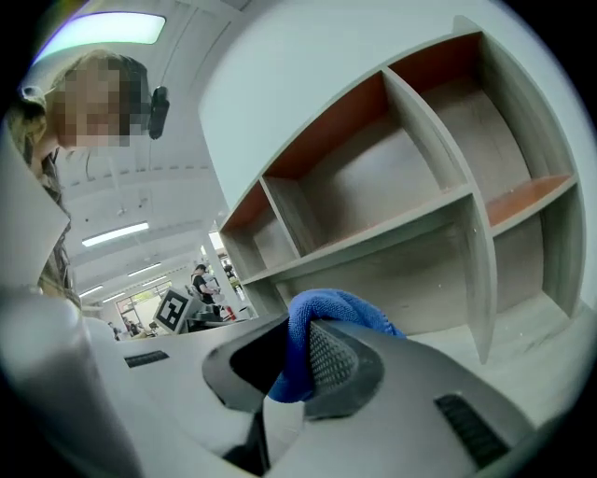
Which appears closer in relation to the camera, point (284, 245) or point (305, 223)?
point (305, 223)

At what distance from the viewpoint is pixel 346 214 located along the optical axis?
334 millimetres

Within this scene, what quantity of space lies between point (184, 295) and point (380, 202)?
40.6 cm

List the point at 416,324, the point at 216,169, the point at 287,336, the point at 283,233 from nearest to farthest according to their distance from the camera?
1. the point at 287,336
2. the point at 416,324
3. the point at 283,233
4. the point at 216,169

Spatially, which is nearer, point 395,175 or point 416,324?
point 395,175

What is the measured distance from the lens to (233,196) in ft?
1.986

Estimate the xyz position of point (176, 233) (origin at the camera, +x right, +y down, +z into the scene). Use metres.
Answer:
(-2.940, -0.211, 2.769)

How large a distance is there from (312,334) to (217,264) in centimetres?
400.2

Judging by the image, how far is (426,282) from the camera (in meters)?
0.256

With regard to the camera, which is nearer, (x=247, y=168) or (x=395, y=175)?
(x=395, y=175)

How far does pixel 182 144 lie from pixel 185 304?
214.1 centimetres

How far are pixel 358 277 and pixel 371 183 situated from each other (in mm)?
241

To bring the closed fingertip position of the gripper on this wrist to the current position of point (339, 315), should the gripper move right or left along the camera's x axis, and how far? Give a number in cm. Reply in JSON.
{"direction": "right", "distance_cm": 3.5}

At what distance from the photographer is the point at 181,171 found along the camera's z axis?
5.155ft

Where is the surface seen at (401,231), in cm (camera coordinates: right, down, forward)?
(21.5, -2.4, 25.7)

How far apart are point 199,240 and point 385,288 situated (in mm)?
4420

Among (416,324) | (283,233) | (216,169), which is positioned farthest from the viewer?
(216,169)

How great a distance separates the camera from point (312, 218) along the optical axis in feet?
1.209

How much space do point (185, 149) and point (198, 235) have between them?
2.648 meters

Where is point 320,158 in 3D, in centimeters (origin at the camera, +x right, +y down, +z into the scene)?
(5.4, -21.0, 31.8)

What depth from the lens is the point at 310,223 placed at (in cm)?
35.2

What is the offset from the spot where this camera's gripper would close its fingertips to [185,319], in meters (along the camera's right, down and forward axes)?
(-0.150, 0.053, 0.042)

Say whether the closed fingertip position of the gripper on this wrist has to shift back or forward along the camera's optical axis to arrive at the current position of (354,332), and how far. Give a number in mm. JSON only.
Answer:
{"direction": "back", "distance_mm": 35}

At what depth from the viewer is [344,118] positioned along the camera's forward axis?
0.206 metres

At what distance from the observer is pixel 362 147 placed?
0.874 ft

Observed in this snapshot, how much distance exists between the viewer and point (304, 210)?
356 millimetres

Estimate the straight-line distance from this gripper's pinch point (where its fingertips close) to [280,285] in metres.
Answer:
0.469
